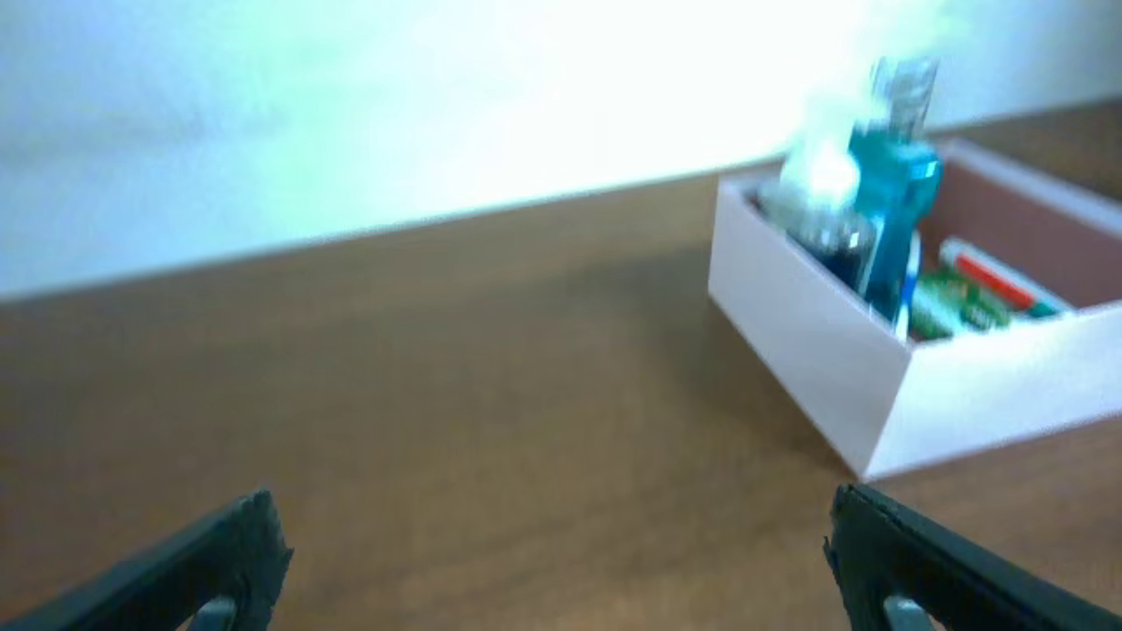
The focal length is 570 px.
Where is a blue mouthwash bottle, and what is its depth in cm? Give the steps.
Position in the image: (898, 160)
Edges: (890, 58), (902, 294)
Apparent size = √((902 − 890)² + (294 − 58)²) = 236 px
Physical size ≈ 13.8 cm
Distance from the camera = focal length × physical size / apparent size = 570 × 13.8 / 236 = 33.3 cm
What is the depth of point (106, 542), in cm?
30.7
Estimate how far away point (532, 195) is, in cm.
61.0
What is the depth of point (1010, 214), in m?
0.399
